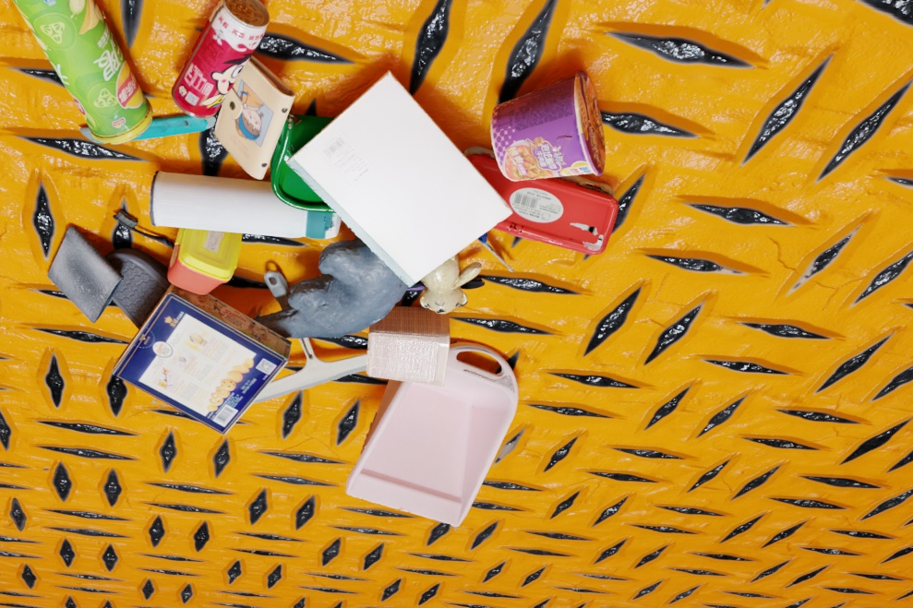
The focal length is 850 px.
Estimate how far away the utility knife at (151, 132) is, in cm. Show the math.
Opposite edges: (85, 136), (215, 121)
True span parallel to the image plane ≈ 14.9 cm
Span in the image = √((215 - 85)² + (136 - 121)²) = 131 px
Depth = focal length · true span / span in the image = 850 · 14.9 / 131 = 96.7 cm
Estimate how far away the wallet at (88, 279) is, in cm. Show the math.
Opposite edges: (58, 249), (111, 302)
True span parallel to the image plane ≈ 10.1 cm
Span in the image = √((111 - 58)² + (302 - 249)²) = 75 px
Depth = focal length · true span / span in the image = 850 · 10.1 / 75 = 114.5 cm
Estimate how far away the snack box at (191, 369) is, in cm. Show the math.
Opposite edges: (143, 324), (262, 391)
True span parallel to the image plane ≈ 18.5 cm
Span in the image = √((262 - 143)² + (391 - 324)²) = 137 px
Depth = focal length · true span / span in the image = 850 · 18.5 / 137 = 114.8 cm
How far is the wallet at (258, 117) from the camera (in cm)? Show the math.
Opposite edges: (269, 70), (236, 161)
True span parallel to the image plane ≈ 10.4 cm
Span in the image = √((269 - 236)² + (161 - 70)²) = 97 px
Depth = focal length · true span / span in the image = 850 · 10.4 / 97 = 91.1 cm
